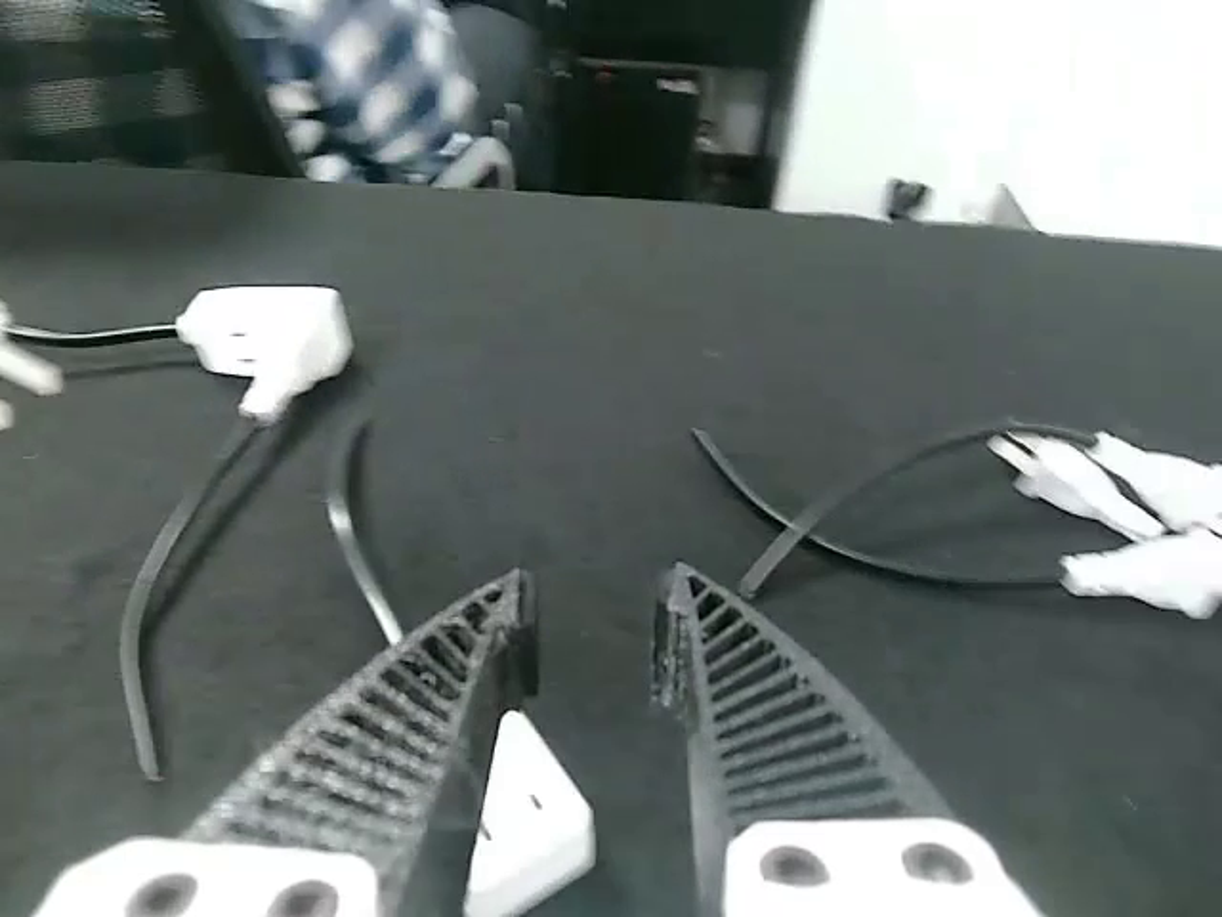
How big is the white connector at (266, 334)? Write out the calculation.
Actual span ≈ 4.7 cm
Edges: (219, 373), (324, 287)
Span in the image = √((324 − 219)² + (373 − 287)²) = 136 px
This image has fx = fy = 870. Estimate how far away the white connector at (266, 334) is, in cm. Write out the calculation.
Distance = focal length × actual span ÷ span in the image = 870 × 4.7 ÷ 136 = 30.1 cm
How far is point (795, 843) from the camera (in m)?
0.073
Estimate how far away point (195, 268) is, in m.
0.357
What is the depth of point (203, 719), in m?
0.209
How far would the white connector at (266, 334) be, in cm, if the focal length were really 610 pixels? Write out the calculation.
Distance = focal length × actual span ÷ span in the image = 610 × 4.7 ÷ 136 = 21.1 cm
